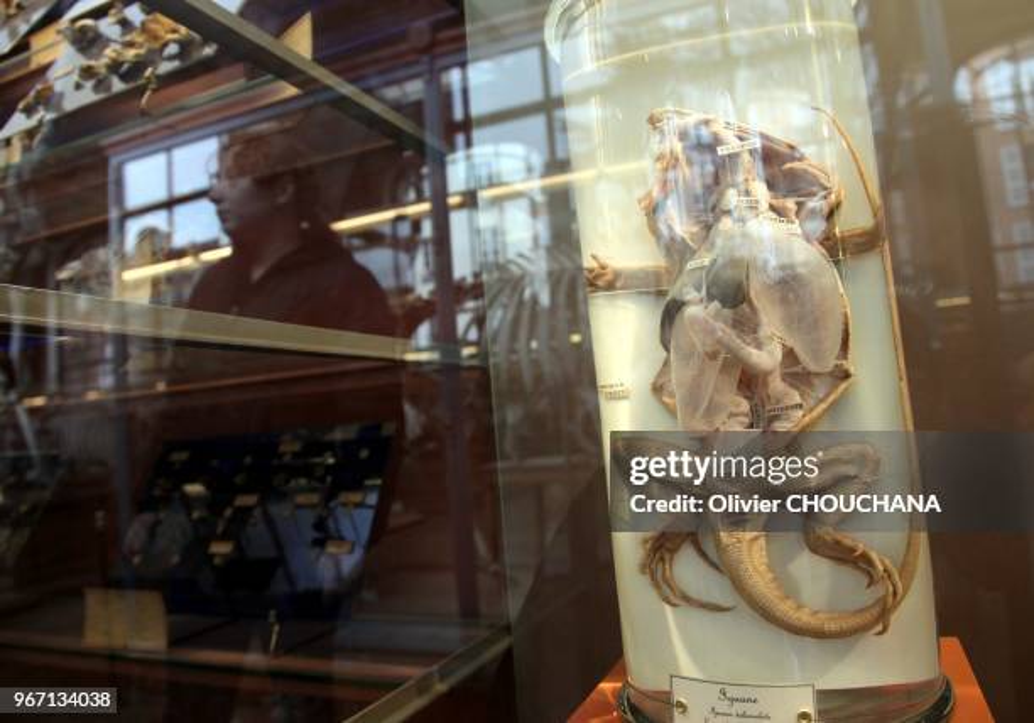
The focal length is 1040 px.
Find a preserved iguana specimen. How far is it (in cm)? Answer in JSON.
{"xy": [759, 343], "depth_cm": 80.4}
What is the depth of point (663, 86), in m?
0.883
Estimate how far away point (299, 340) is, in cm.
108.2
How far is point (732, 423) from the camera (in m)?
0.816
